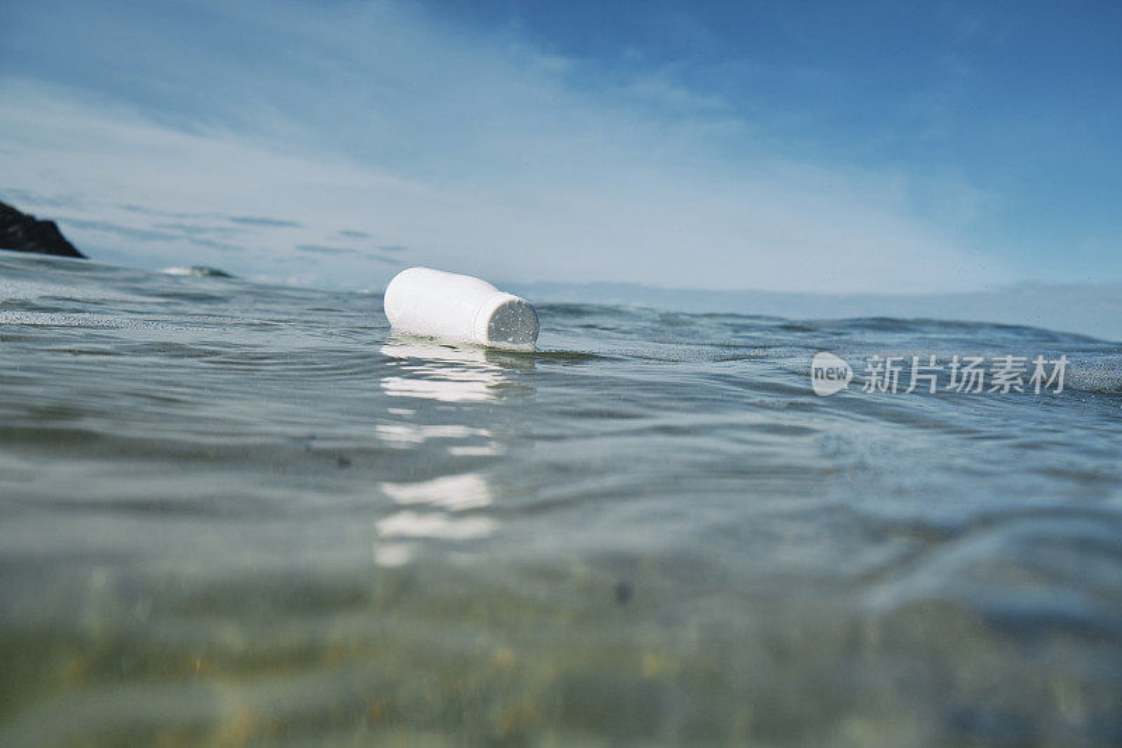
From the camera's point of view, is the white plastic bottle more than 20 in away?
1. Yes 2. No
1.
Estimate how far from the lens the point at (30, 642) is.
1. 7.6 in 2. 16.5 in
1.
Estimate depth: the point at (818, 632).
1. 8.4 in 2. 17.6 in
1.
How far do you reckon the white plastic bottle at (459, 309) is from the point at (30, 642)?
1. 12.1 in 2. 20.6 in
2.
